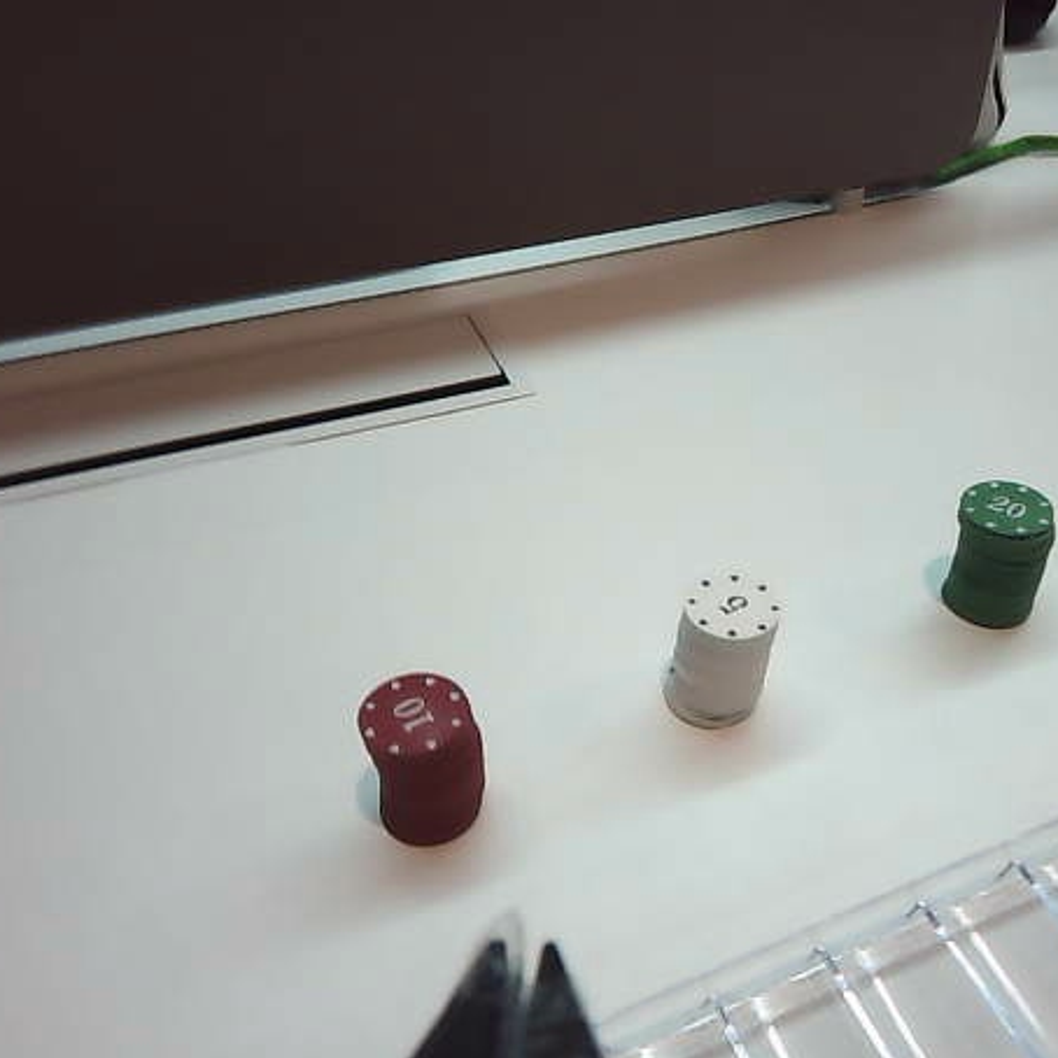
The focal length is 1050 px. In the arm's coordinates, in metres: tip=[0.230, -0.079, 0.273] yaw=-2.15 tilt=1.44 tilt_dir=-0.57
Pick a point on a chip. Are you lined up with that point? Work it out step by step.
Chip: pixel (1007, 506)
Spot straight below the gripper: below the picture
Offset right in the picture ≈ 0.162 m
Offset up in the picture ≈ 0.328 m
Picture right, in the arm's axes = (cos(yaw), sin(yaw)) = (cos(-2.15), sin(-2.15)) = (-0.547, -0.837)
Picture up, in the arm's axes = (-sin(yaw), cos(yaw)) = (0.837, -0.547)
Move = offset right × picture right + offset up × picture up = 0.162 × (-0.547, -0.837) + 0.328 × (0.837, -0.547) = (0.186, -0.315) m
Target = tip + move = (0.230, -0.079) + (0.186, -0.315) = (0.416, -0.394) m
Length of the move = √(0.186² + (-0.315)²) = 0.366 m
Lined up (within 0.02 m)? 0.366 ≥ 0.02, so no
